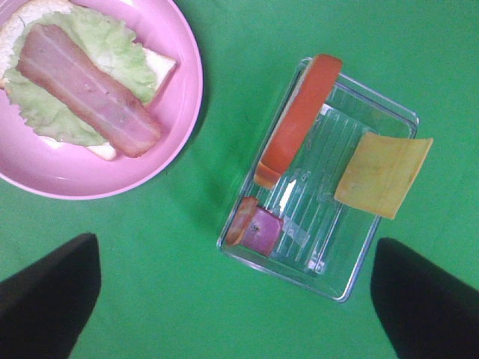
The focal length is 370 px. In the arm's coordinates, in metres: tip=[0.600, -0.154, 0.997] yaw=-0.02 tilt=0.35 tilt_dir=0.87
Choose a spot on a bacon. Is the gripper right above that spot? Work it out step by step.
Bacon: pixel (52, 61)
Where the gripper would land: (174, 174)
Error right in the picture ≈ -0.102 m
Error up in the picture ≈ 0.099 m
Picture right, in the arm's axes = (cos(yaw), sin(yaw)) = (cos(-0.02), sin(-0.02)) = (1.000, -0.020)
Picture up, in the arm's axes = (-sin(yaw), cos(yaw)) = (0.020, 1.000)
Move = error right * picture right + error up * picture up = -0.102 * (1.000, -0.020) + 0.099 * (0.020, 1.000) = (-0.100, 0.101) m
Target = tip + move = (0.600, -0.154) + (-0.100, 0.101) = (0.500, -0.053) m
Distance to move = sqrt((-0.100)^2 + 0.101^2) = 0.142 m
Lined up (within 0.02 m)? 0.142 >= 0.02, so no
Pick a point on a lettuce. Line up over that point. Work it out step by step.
Lettuce: pixel (103, 37)
Where the gripper would land: (174, 174)
Error right in the picture ≈ -0.060 m
Error up in the picture ≈ 0.122 m
Picture right, in the arm's axes = (cos(yaw), sin(yaw)) = (cos(-0.02), sin(-0.02)) = (1.000, -0.020)
Picture up, in the arm's axes = (-sin(yaw), cos(yaw)) = (0.020, 1.000)
Move = error right * picture right + error up * picture up = -0.060 * (1.000, -0.020) + 0.122 * (0.020, 1.000) = (-0.058, 0.123) m
Target = tip + move = (0.600, -0.154) + (-0.058, 0.123) = (0.542, -0.031) m
Distance to move = sqrt((-0.058)^2 + 0.123^2) = 0.136 m
Lined up before moving (within 0.02 m)? 0.136 >= 0.02, so no
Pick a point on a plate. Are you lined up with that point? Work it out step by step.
Plate: pixel (65, 171)
Where the gripper would land: (174, 174)
Error right in the picture ≈ -0.096 m
Error up in the picture ≈ 0.004 m
Picture right, in the arm's axes = (cos(yaw), sin(yaw)) = (cos(-0.02), sin(-0.02)) = (1.000, -0.020)
Picture up, in the arm's axes = (-sin(yaw), cos(yaw)) = (0.020, 1.000)
Move = error right * picture right + error up * picture up = -0.096 * (1.000, -0.020) + 0.004 * (0.020, 1.000) = (-0.096, 0.006) m
Target = tip + move = (0.600, -0.154) + (-0.096, 0.006) = (0.504, -0.148) m
Distance to move = sqrt((-0.096)^2 + 0.006^2) = 0.096 m
Lined up (within 0.02 m)? 0.096 >= 0.02, so no
